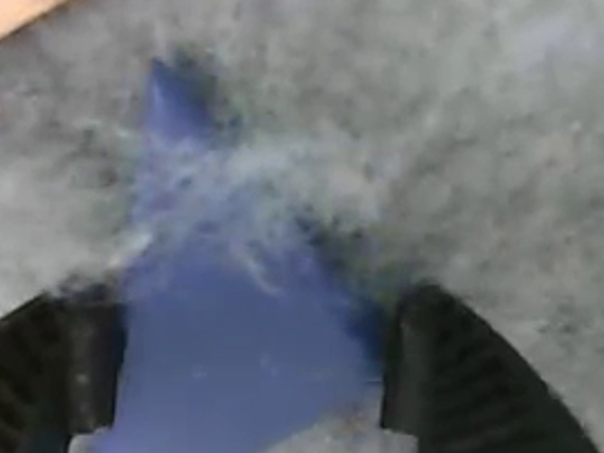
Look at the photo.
- the spot at column 344, row 368 distance to camera (cm): 12.6
- deeper object, the blue triangle @ column 223, row 393 vs the spot at column 528, row 449: blue triangle @ column 223, row 393
- camera range to the spot at column 582, row 97 (cm): 10.9
- the spot at column 562, row 317 camera range (cm): 12.5
